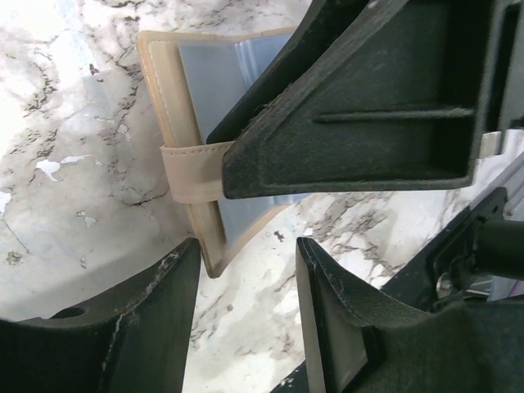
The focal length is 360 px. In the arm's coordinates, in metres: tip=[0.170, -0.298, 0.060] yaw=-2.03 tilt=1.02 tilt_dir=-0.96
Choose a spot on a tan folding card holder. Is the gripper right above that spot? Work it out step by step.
Tan folding card holder: at (192, 159)
Going straight down, the gripper lands at: (234, 242)
Gap right in the image ≈ -0.026 m
Gap up in the image ≈ 0.035 m
Image right, in the arm's axes = (cos(yaw), sin(yaw)) = (cos(-2.03), sin(-2.03)) = (-0.443, -0.896)
Image up, in the arm's axes = (-sin(yaw), cos(yaw)) = (0.896, -0.443)
Move = gap right × image right + gap up × image up = -0.026 × (-0.443, -0.896) + 0.035 × (0.896, -0.443) = (0.043, 0.008) m
Goal = tip + move = (0.170, -0.298) + (0.043, 0.008) = (0.213, -0.290) m
Length of the move = √(0.043² + 0.008²) = 0.044 m
Lined up (within 0.02 m)? 0.044 ≥ 0.02, so no
